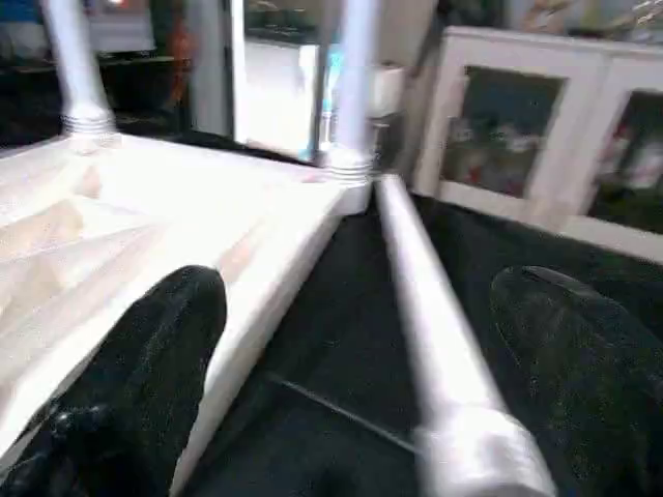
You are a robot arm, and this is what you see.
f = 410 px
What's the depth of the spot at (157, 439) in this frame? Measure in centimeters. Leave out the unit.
6.7
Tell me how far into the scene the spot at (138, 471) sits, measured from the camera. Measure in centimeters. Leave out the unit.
6.3
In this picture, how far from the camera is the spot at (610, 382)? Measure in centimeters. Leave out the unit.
6.8
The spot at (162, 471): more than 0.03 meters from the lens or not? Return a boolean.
true
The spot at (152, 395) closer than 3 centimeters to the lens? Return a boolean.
false
